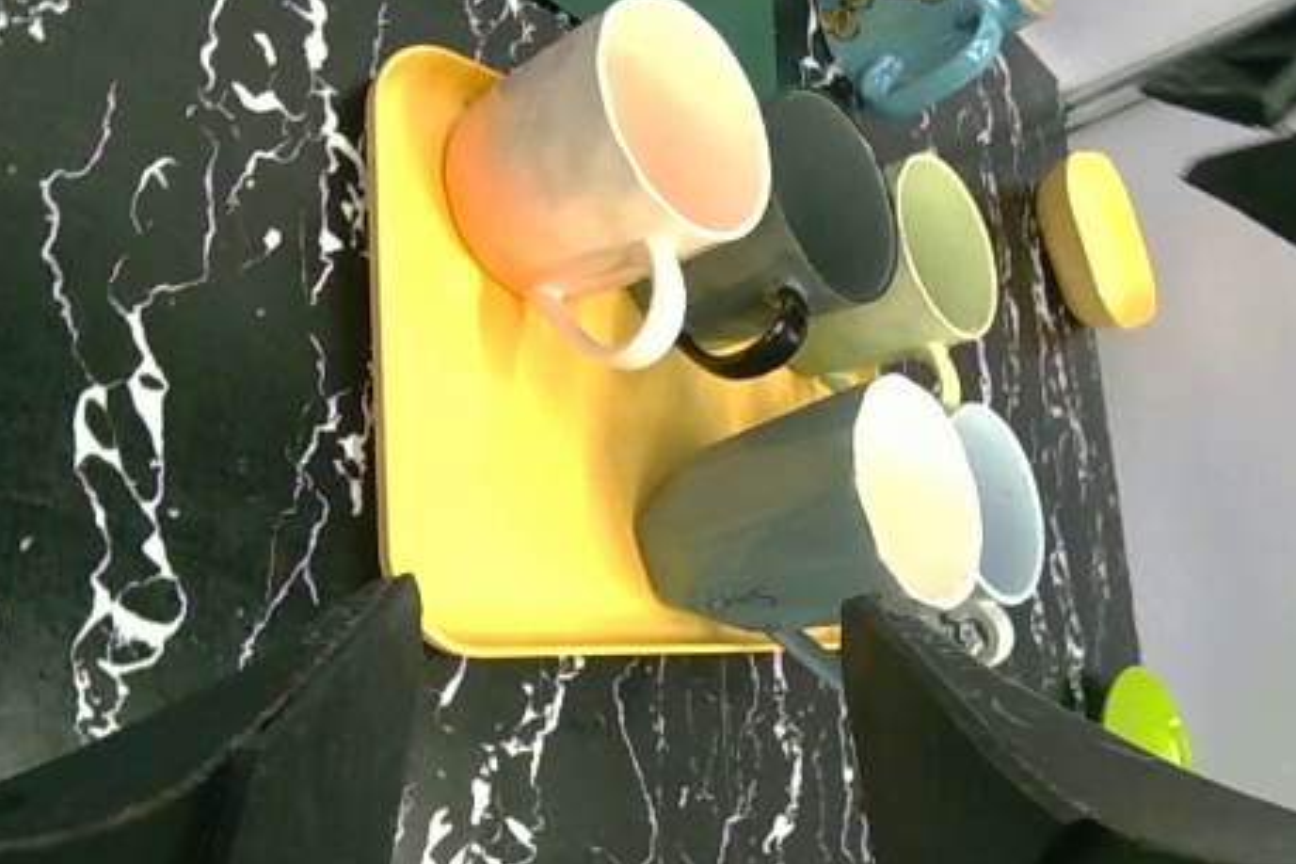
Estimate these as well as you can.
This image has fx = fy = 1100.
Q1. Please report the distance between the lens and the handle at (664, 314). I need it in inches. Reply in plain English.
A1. In this image, the depth of the handle at (664, 314) is roughly 14.0 in.

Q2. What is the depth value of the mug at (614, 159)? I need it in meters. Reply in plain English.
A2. Measured from the camera, the mug at (614, 159) is 0.345 m away.

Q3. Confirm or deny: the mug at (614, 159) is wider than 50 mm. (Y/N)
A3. Y

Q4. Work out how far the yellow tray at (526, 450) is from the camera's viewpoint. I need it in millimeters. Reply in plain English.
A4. The distance between the lens and the yellow tray at (526, 450) is 404 mm.

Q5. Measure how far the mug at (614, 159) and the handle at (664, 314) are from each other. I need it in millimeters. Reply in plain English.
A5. The distance of the mug at (614, 159) from the handle at (664, 314) is about 51 mm.

